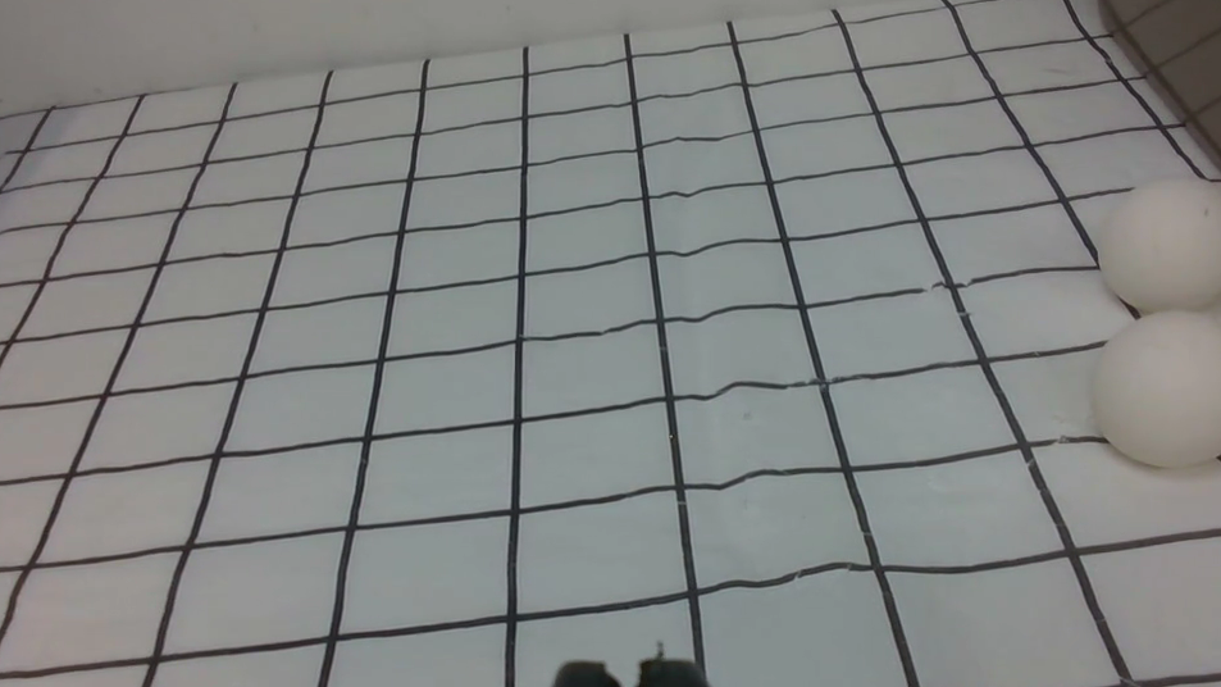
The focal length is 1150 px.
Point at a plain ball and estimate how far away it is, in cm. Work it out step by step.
Location: (1175, 383)
Edges: (1176, 312), (1176, 467)
Size in the image = 467 - 312 = 155 px
Actual size ~ 3.8 cm
Depth = focal length * actual size / size in the image = 1150 * 3.8 / 155 = 28.2 cm
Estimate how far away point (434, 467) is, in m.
0.325
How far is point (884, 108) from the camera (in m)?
0.436
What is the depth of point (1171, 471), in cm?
28.5
